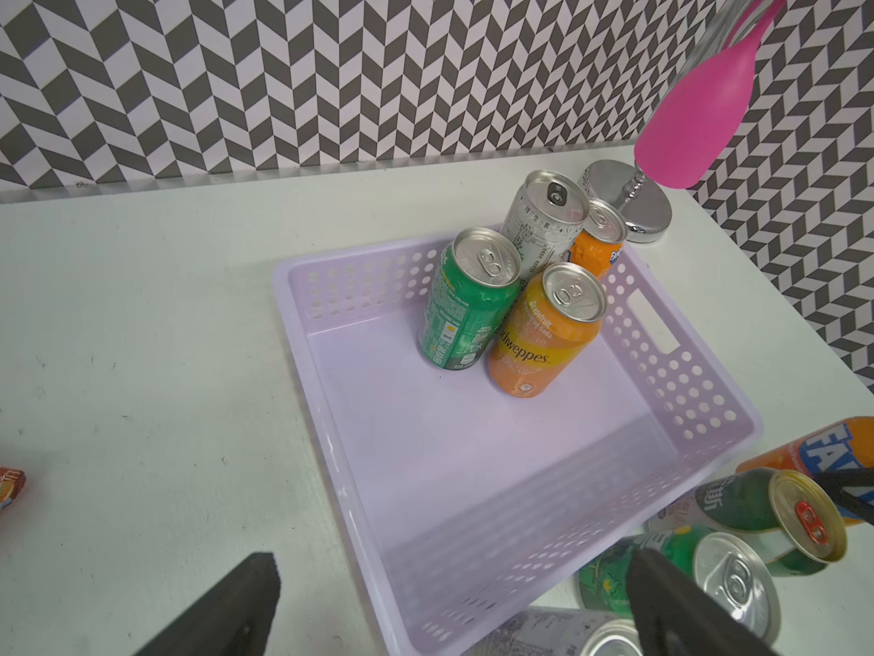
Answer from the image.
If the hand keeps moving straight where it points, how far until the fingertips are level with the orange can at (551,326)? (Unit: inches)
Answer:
approx. 7.5 inches
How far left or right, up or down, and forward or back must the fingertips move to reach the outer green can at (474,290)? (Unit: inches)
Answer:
right 1.1 inches / up 0.2 inches / forward 7.7 inches
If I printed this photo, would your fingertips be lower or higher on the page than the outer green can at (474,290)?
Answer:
lower
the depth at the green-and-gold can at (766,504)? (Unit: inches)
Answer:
approx. 9.5 inches
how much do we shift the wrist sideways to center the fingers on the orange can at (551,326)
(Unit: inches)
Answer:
right 3.4 inches
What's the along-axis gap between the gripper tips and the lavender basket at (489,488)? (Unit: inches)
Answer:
approx. 6.6 inches
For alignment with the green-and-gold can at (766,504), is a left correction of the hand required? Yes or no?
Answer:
no
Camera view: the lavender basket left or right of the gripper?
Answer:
right
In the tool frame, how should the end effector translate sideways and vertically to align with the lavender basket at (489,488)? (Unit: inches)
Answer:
right 1.8 inches / down 5.9 inches
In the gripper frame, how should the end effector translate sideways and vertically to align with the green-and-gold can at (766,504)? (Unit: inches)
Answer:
right 8.5 inches / down 4.1 inches
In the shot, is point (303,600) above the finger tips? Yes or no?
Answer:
no
